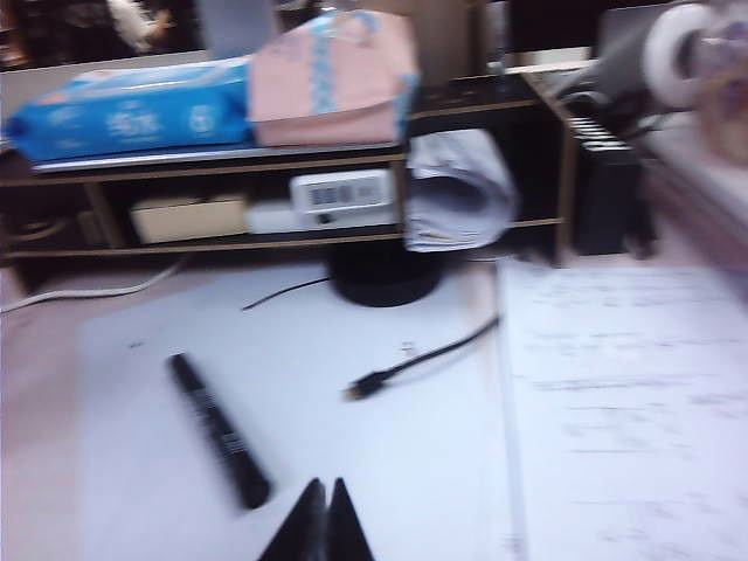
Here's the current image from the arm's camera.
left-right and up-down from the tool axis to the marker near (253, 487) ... 6 cm left and 15 cm down
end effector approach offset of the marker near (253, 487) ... 11 cm
